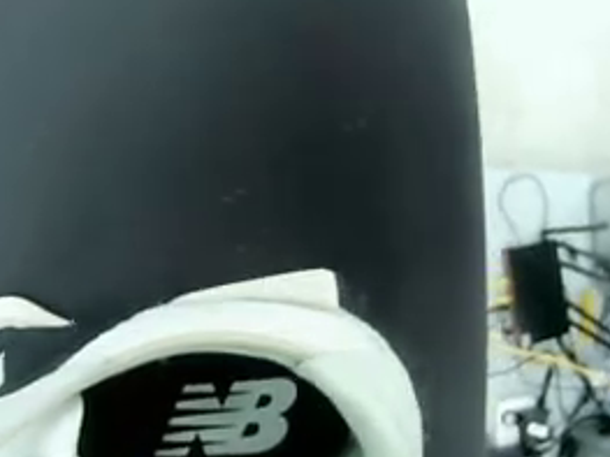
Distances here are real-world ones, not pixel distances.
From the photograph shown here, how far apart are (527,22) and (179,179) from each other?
115.1cm

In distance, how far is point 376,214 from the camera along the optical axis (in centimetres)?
22.8

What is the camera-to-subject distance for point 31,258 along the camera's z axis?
21.4cm

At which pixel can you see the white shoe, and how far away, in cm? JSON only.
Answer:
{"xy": [124, 434], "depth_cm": 17.4}

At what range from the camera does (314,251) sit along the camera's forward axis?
8.83 inches

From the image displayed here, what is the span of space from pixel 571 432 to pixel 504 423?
0.591 feet

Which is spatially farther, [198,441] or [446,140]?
[446,140]

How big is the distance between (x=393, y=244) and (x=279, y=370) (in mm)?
84

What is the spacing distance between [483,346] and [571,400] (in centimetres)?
86.3

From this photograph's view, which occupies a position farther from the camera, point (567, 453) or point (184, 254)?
point (567, 453)

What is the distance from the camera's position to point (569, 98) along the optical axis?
1059 millimetres

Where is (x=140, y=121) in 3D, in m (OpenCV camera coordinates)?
(-0.078, -0.052, 0.222)

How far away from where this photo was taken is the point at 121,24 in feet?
0.735

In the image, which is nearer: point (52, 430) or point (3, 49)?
point (52, 430)

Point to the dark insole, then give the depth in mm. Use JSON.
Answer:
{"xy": [219, 421], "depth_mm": 178}

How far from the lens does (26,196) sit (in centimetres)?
21.6

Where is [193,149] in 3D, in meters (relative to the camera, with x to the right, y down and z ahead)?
(-0.052, -0.037, 0.223)

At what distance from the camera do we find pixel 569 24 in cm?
107.4

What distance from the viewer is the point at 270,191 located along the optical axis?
0.225m
